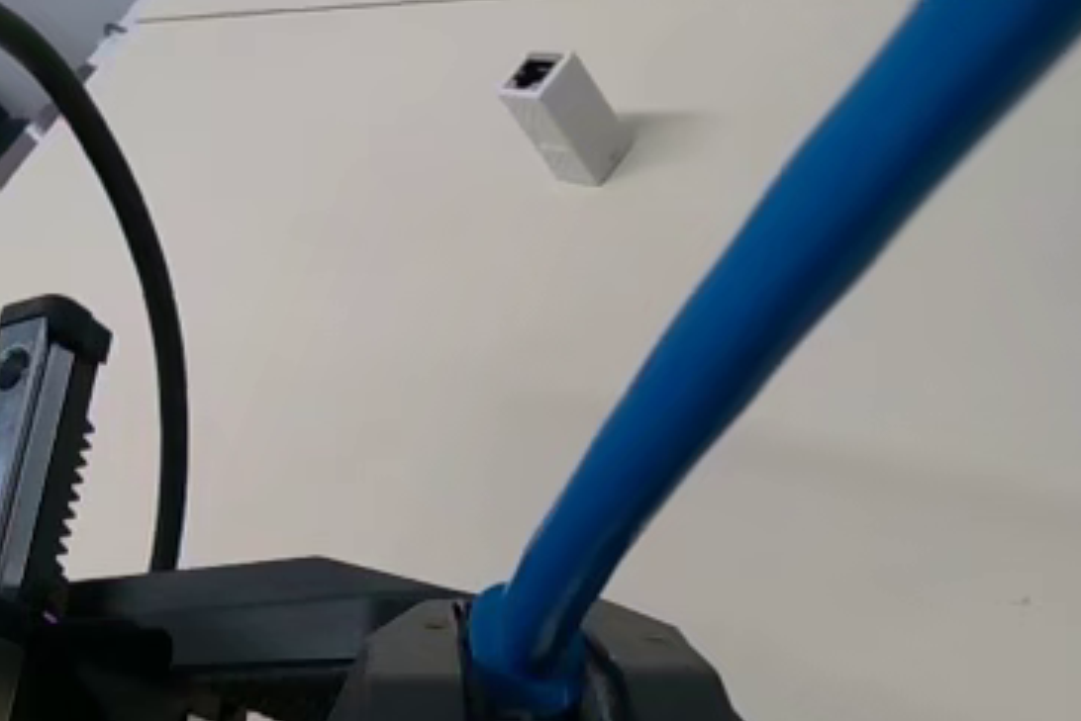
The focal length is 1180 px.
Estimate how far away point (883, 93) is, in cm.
5.5
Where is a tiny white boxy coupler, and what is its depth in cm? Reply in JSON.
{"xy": [562, 117], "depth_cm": 31.0}
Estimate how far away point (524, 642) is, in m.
0.081
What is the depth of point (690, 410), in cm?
6.4
